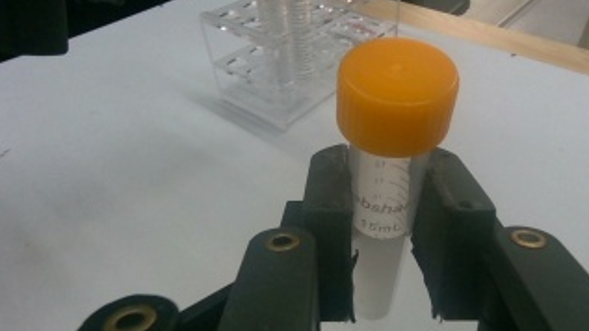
Compute the depth of the orange cap at (398, 79) in camera coordinates.
5.9 centimetres
I'm wondering whether the orange cap at (398, 79) is less wide than 3 centimetres. (Y/N)
Y
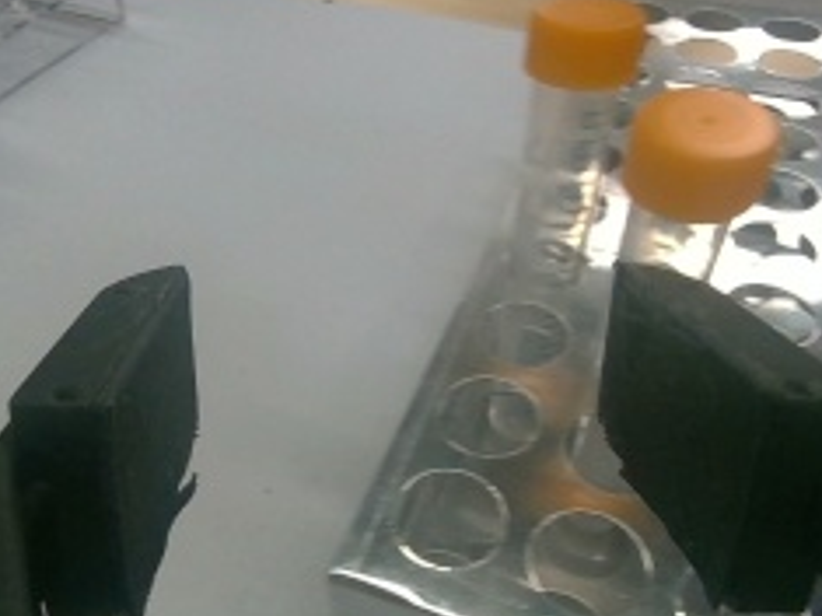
Compute the depth of the orange cap at (704, 134) in camera coordinates.
10.9 centimetres
